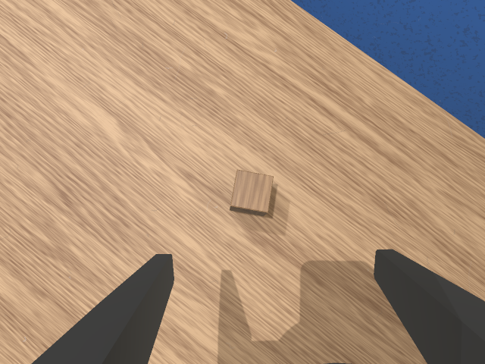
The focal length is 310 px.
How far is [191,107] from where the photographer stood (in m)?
0.252

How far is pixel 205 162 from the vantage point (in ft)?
0.800

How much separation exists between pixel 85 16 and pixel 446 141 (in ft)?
1.062

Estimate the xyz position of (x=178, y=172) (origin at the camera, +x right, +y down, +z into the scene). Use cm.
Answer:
(-5.0, -0.7, 24.1)

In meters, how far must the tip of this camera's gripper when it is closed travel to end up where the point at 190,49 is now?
0.210

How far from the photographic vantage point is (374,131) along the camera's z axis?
259 mm

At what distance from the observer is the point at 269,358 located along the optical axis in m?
0.219

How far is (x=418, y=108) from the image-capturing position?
0.266 metres

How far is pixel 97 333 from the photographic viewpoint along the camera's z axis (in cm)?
7.1

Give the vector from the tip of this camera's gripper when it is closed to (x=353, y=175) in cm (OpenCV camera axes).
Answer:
(7.7, -3.8, 12.8)

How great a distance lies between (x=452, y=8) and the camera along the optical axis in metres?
0.530

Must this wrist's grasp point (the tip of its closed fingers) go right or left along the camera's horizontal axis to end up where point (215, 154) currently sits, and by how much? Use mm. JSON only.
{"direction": "left", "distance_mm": 34}

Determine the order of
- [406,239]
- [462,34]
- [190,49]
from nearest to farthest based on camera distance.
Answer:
1. [406,239]
2. [190,49]
3. [462,34]

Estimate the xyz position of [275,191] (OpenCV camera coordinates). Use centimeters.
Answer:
(2.6, 0.7, 24.3)

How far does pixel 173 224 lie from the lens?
0.233 metres

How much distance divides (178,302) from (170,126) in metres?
0.134

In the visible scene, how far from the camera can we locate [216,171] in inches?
9.57

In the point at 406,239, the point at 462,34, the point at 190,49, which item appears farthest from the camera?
the point at 462,34

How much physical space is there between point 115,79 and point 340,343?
0.874ft

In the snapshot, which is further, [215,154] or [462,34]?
[462,34]

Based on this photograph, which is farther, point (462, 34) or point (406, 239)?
point (462, 34)

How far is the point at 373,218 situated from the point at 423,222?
0.041 m

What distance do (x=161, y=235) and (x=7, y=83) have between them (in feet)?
0.568

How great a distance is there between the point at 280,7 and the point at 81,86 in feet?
0.604

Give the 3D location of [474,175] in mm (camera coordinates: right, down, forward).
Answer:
(193, -5, 257)

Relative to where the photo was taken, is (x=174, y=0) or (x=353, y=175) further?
(x=174, y=0)
